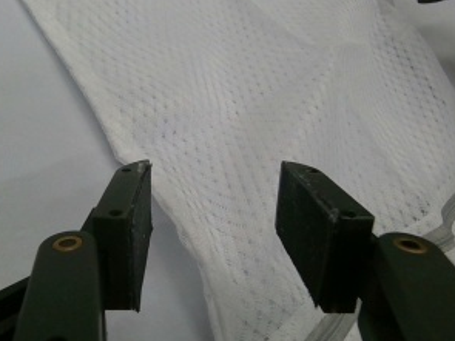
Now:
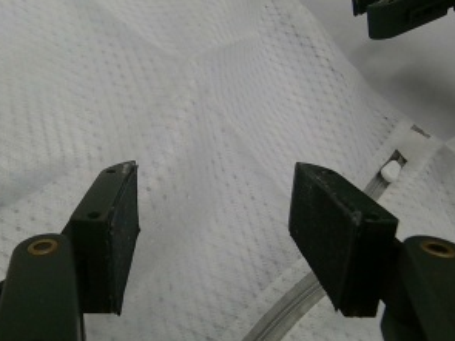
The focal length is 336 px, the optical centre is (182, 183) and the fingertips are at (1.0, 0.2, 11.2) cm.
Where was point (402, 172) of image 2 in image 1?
out of view
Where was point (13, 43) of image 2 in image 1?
[179, 18]
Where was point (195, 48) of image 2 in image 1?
[330, 40]
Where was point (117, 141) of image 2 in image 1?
[253, 109]
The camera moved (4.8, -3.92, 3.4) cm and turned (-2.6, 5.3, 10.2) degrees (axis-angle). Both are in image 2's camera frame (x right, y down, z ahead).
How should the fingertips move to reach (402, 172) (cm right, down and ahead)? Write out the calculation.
Same point in image 1: out of view, so can't triangulate
Depth by eye ≈ 22.6 cm
Right of the camera = (x − centre x) × depth / focal length = (402 − 182) × 22.6 / 336 = 14.8 cm
Down from the camera = (y − centre y) × depth / focal length = (172 − 183) × 22.6 / 336 = -0.7 cm
Offset = (right, down, depth) − fingertips = (14.8, -0.7, 22.6) − (1.0, 0.2, 11.2) = (13.8, -0.9, 11.4) cm
Between the fingers? no
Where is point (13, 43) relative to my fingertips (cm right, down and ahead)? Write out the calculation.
Same point in image 1: (179, 18)
Lens distortion: small
Corrected for the turn = (179, 18) rotated by (2.6, -5.3, -10.2) degrees = (116, 3)
Disparity in x = 116 − 13 = 103 px
Pixels from centre = 116 − 182 = -66 px
Depth = (focal length × move right − pixels from centre × move ahead) / disparity = (336 × 4.8 − (-66) × 3.4) / 103 = (1612.8 − (-224.4)) / 103 = 1837.2 / 103 = 17.8 cm
Right of the camera ≈ -9.1 cm
Down from the camera ≈ -7.5 cm
Offset = (right, down, depth) − fingertips = (-9.1, -7.5, 17.8) − (1.0, 0.2, 11.2) = (-10.1, -7.7, 6.6) cm
Between the fingers? no
